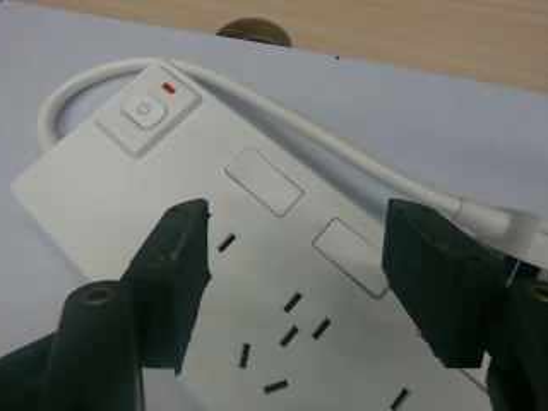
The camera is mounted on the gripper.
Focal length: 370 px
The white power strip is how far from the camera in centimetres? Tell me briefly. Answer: Estimated at 12.1 centimeters.
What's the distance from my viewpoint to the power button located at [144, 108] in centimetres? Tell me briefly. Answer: It's about 15.3 centimeters away.
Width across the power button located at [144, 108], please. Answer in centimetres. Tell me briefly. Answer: Around 1.2 centimeters, I'd say.
